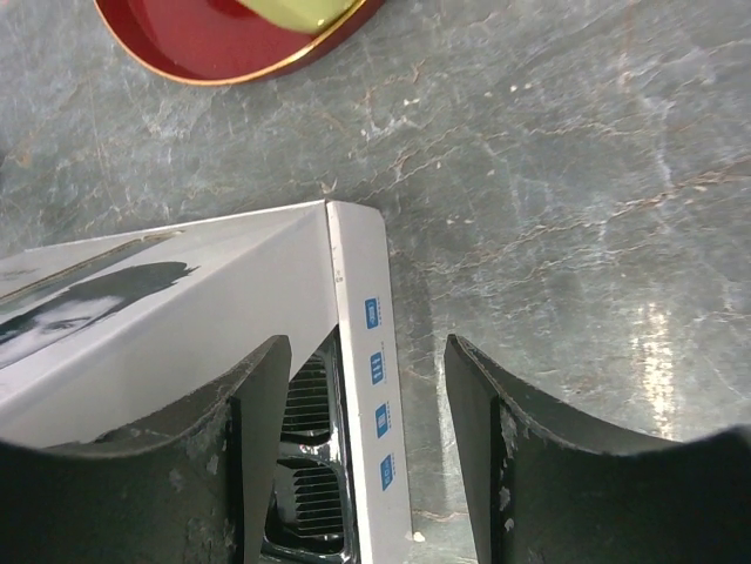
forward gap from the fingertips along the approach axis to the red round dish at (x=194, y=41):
26.1 cm.
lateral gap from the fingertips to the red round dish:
Left 12.4 cm.
